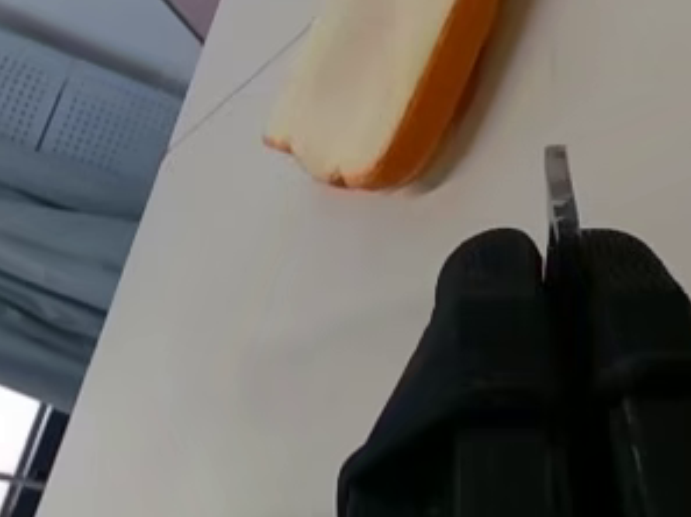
Is pixel (x=471, y=80) or is pixel (x=385, y=422) the farther one from the camera?
=> pixel (x=471, y=80)
What's the distance from my viewpoint to pixel (x=317, y=138) (centimetres)?
=> 31.9
Pixel (x=329, y=136) is how far from the camera (centimetres)?
=> 30.9
I'm trying to figure out if pixel (x=559, y=22) or pixel (x=608, y=406) is closer to the camera. Which?
=> pixel (x=608, y=406)
